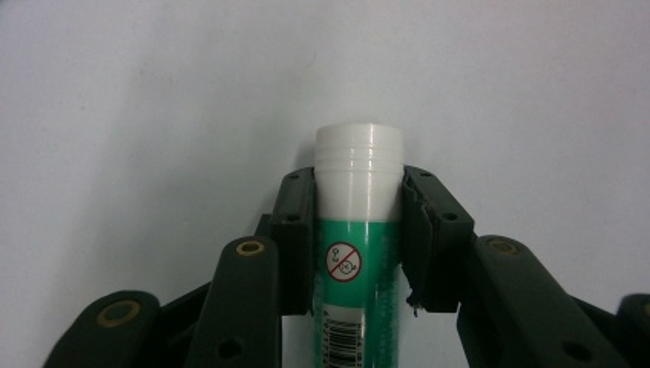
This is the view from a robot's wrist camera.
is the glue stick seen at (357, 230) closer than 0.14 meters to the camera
yes
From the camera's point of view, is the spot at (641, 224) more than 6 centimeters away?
yes
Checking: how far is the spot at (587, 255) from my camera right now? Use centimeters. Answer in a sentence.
Looking through the camera, the spot at (587, 255) is about 11.0 centimeters away.
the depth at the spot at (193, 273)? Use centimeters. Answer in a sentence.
The distance from the camera to the spot at (193, 273) is 11.1 centimeters.
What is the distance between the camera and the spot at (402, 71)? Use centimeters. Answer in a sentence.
In camera coordinates, the spot at (402, 71) has a depth of 11.3 centimeters.
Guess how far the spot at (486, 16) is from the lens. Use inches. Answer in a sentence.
The spot at (486, 16) lies at roughly 4.5 inches from the camera.
